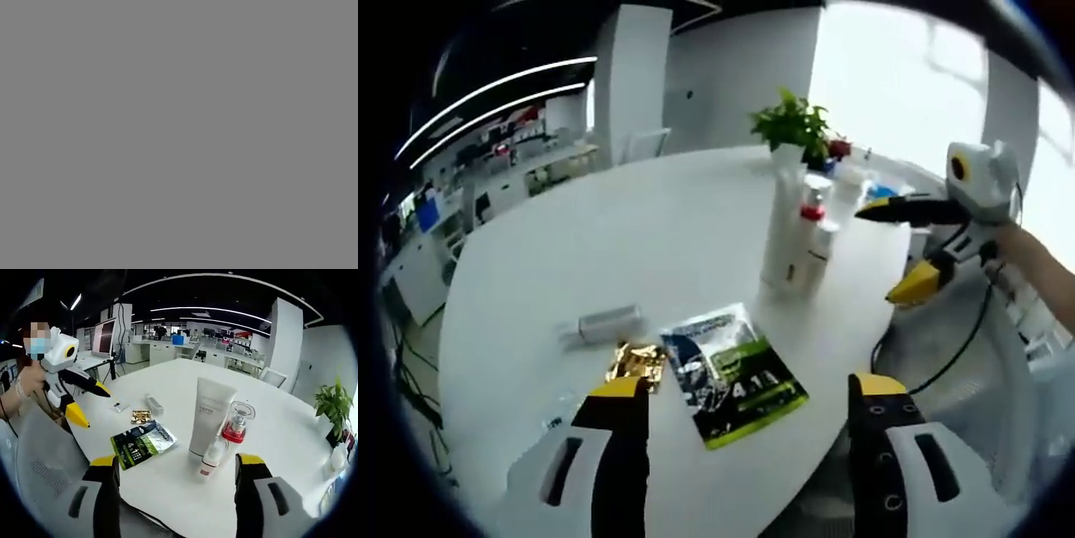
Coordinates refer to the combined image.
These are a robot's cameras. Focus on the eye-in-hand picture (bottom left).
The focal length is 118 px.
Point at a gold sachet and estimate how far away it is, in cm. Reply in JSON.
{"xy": [141, 416], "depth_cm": 36.7}
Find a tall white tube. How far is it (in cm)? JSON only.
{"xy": [208, 416], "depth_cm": 18.1}
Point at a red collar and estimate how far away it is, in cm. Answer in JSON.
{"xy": [234, 434], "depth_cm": 15.5}
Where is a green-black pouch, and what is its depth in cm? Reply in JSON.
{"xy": [141, 442], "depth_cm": 27.7}
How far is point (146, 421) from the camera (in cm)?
35.1
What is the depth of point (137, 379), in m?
0.627
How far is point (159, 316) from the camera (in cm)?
432.6
